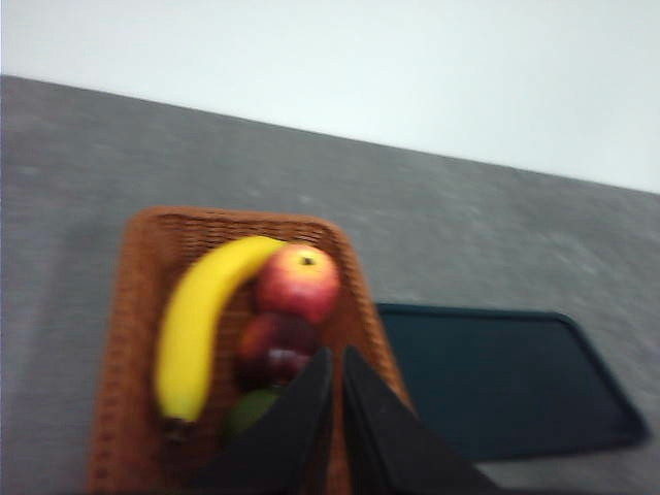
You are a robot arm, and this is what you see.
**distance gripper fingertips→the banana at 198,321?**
24.6 cm

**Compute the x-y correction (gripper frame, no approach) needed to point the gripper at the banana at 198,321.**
left: 10.4 cm, then down: 10.0 cm

